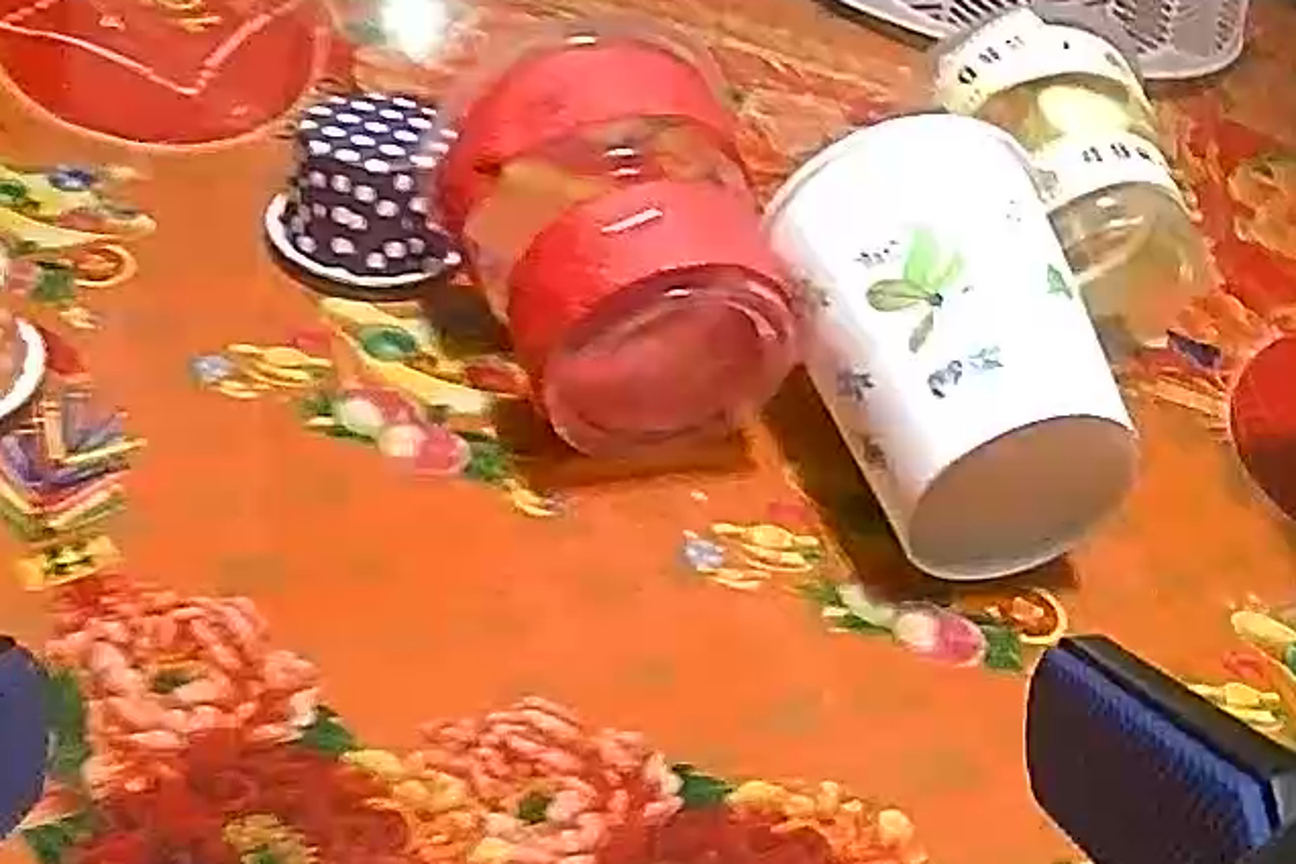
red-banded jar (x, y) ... (624, 241)
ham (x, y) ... Not visible
